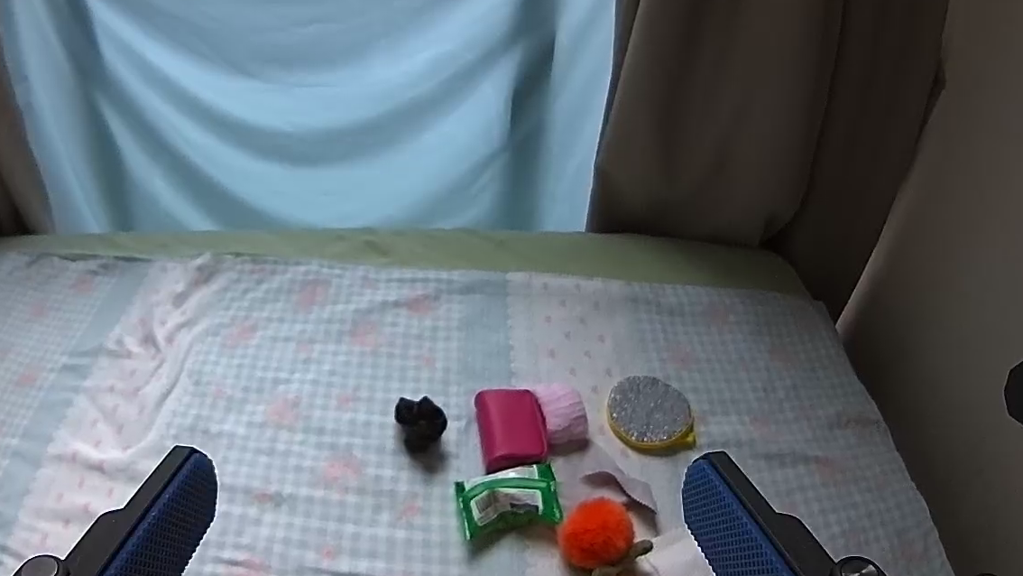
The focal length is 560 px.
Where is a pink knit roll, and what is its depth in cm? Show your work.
Pixel: (559, 400)
Opposite edges: (551, 384), (574, 445)
Span in the image = √((574 − 551)² + (445 − 384)²) = 65 px
True span ≈ 7.7 cm
Distance = focal length × true span / span in the image = 560 × 7.7 / 65 = 66.3 cm
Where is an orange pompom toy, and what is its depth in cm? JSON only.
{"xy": [594, 534], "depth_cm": 48.1}
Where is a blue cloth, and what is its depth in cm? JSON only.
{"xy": [359, 41], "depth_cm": 93.2}
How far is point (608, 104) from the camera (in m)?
0.855
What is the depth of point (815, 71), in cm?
68.6
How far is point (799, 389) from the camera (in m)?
0.669
